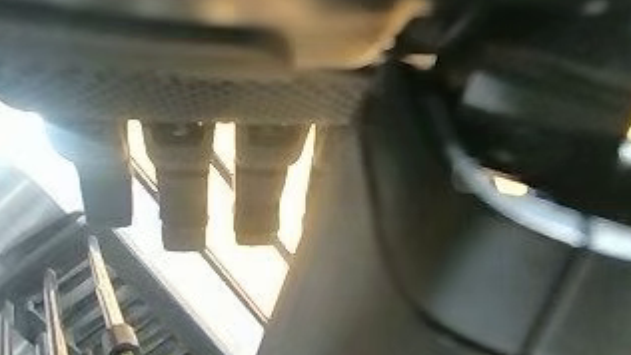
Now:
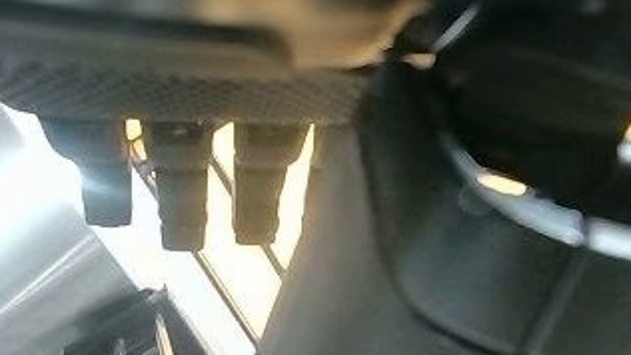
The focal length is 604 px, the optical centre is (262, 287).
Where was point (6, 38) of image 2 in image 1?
on the gripper
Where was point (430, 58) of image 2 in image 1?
on the gripper
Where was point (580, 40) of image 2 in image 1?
on the gripper
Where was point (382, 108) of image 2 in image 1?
on the gripper
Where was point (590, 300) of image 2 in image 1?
on the gripper
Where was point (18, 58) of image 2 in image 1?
on the gripper
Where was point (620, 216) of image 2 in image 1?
on the gripper
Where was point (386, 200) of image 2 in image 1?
on the gripper
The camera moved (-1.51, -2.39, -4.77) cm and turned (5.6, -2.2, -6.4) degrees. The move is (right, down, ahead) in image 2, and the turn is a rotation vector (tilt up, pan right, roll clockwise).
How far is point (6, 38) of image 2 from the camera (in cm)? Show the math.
Same point in image 1: it moves with the camera, so can't triangulate
Estimated depth: about 5.9 cm
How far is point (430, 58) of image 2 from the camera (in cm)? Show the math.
Same point in image 1: it moves with the camera, so can't triangulate
Estimated depth: about 5.5 cm
